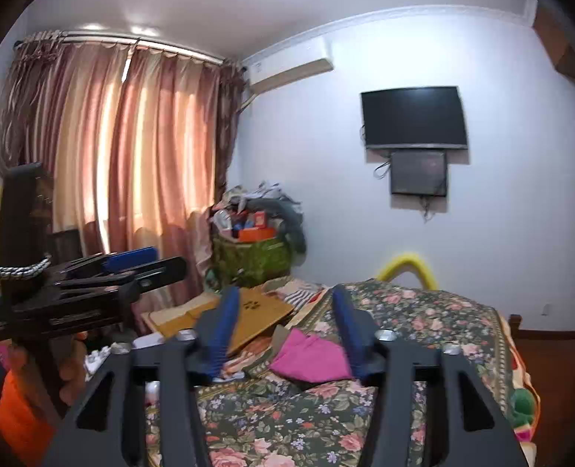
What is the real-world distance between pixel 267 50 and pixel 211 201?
1.65m

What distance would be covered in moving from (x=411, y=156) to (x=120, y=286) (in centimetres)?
154.3

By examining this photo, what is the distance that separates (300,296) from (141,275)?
1.03m

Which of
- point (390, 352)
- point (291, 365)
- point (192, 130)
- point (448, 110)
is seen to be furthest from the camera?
point (192, 130)

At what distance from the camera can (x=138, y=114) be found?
1350mm

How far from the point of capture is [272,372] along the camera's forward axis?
540mm

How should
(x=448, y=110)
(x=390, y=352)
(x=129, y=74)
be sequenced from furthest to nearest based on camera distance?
(x=129, y=74), (x=448, y=110), (x=390, y=352)

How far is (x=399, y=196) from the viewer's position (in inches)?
56.01

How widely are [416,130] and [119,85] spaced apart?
86.51 inches

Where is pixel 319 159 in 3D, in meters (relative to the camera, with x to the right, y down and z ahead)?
(0.256, -0.591, 1.748)

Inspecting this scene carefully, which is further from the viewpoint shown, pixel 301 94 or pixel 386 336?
pixel 301 94

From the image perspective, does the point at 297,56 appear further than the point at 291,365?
Yes

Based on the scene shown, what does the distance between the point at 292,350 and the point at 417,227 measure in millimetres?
1230

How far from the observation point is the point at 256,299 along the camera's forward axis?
1.02 meters

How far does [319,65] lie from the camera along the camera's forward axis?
4.882 ft

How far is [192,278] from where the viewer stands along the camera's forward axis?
1733 millimetres

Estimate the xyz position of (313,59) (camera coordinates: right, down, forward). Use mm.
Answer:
(212, -1395, 1445)

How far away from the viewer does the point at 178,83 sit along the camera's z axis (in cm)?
158.7

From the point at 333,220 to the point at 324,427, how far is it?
156.2 centimetres

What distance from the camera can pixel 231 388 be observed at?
1.507 feet

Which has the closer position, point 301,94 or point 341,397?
point 341,397

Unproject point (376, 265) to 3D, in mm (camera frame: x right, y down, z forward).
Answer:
(659, 238, 1595)

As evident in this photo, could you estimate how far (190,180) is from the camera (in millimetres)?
1837
